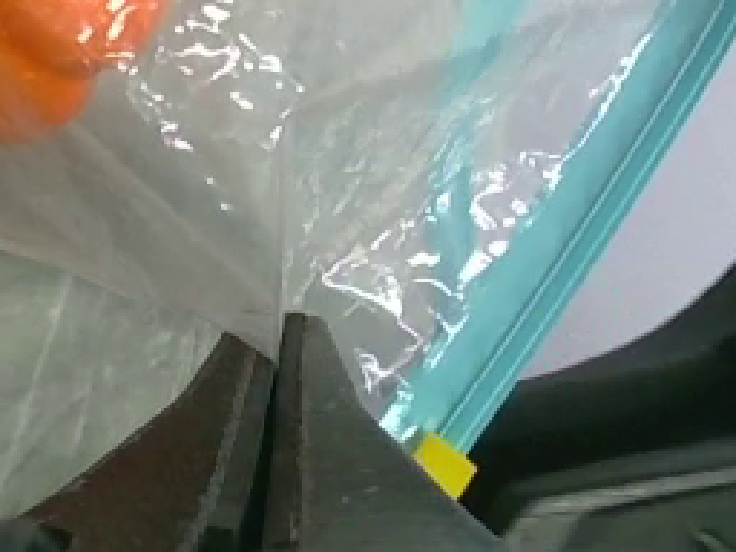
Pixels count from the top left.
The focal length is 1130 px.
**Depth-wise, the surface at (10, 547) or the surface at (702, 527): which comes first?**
The surface at (10, 547)

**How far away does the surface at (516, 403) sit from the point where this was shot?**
0.196 m

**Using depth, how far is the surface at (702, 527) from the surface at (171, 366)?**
0.305 m

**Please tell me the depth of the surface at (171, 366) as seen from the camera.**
0.445 m

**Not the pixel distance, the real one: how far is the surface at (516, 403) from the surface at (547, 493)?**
0.040 m

